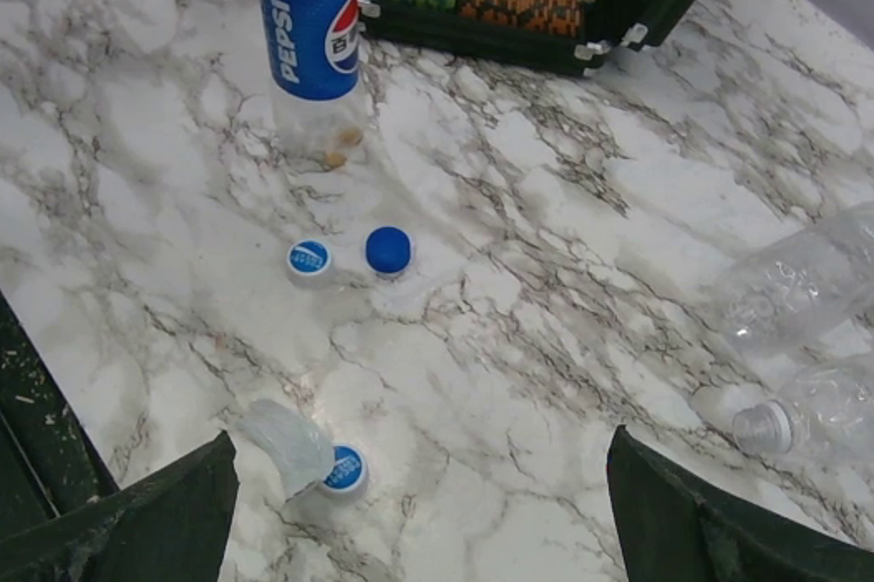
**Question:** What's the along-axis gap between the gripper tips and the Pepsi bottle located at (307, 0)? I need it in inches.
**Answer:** 11.6in.

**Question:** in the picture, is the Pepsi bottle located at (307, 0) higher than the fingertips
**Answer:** Yes.

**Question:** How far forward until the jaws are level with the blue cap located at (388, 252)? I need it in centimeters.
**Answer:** 25.3cm.

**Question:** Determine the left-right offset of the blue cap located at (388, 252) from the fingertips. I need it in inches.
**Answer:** Left: 1.2in.

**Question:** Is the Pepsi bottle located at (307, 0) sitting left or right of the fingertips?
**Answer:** Left.

